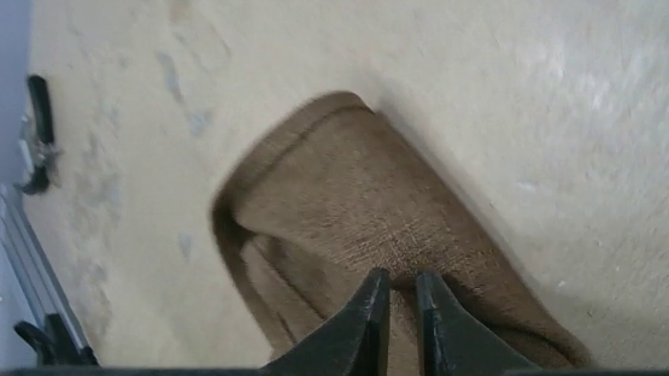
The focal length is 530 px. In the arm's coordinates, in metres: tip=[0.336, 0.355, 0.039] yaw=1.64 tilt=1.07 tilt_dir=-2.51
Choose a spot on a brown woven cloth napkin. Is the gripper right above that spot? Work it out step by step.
Brown woven cloth napkin: at (335, 206)
Spot straight below the gripper: (452, 269)
Error right in the image ≈ -0.036 m
Error up in the image ≈ 0.020 m
Image right, in the arm's axes = (cos(yaw), sin(yaw)) = (cos(1.64), sin(1.64)) = (-0.069, 0.998)
Image up, in the arm's axes = (-sin(yaw), cos(yaw)) = (-0.998, -0.069)
Move = error right × image right + error up × image up = -0.036 × (-0.069, 0.998) + 0.020 × (-0.998, -0.069) = (-0.017, -0.037) m
Target = tip + move = (0.336, 0.355) + (-0.017, -0.037) = (0.319, 0.318) m
Distance to move = √((-0.017)² + (-0.037)²) = 0.041 m
Lined up (within 0.02 m)? 0.041 ≥ 0.02, so no
